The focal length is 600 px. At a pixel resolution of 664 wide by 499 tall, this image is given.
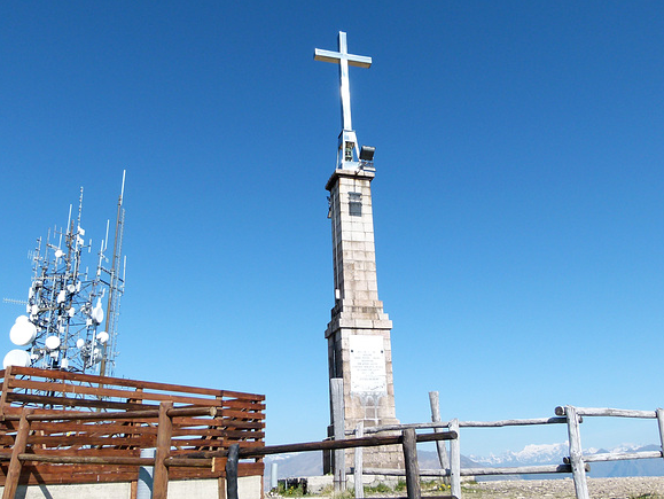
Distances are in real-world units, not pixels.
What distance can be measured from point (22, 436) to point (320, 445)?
4.87 metres

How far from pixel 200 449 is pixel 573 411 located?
267 inches

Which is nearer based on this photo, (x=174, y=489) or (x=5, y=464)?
(x=5, y=464)

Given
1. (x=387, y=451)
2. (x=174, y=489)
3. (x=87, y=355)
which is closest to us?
(x=174, y=489)

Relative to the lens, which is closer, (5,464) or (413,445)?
(413,445)

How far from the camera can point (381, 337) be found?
17.9 meters

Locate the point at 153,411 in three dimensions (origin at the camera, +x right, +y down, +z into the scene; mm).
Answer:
(-2343, 2116, 7800)

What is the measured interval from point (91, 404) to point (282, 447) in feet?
15.7

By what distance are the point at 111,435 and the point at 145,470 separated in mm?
3059

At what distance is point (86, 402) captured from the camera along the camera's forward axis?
10.0 meters

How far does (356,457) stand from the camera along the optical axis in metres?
11.6

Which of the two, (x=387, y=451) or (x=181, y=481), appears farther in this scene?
(x=387, y=451)

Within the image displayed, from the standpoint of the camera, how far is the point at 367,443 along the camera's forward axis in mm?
6264

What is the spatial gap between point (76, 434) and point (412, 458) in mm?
6495

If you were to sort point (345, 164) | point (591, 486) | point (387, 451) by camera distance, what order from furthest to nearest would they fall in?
point (345, 164) → point (387, 451) → point (591, 486)

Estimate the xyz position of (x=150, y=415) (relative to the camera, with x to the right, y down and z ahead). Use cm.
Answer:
(-234, 214, 769)

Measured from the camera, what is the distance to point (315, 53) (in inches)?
872

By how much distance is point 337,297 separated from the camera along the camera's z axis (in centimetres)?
1864

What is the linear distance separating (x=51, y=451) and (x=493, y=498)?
7.98m

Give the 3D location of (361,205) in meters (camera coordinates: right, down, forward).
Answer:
(0.96, -1.41, 19.27)

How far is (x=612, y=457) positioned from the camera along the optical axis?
32.0 ft

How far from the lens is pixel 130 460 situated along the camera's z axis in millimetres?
7476

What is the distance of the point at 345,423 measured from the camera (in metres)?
17.0
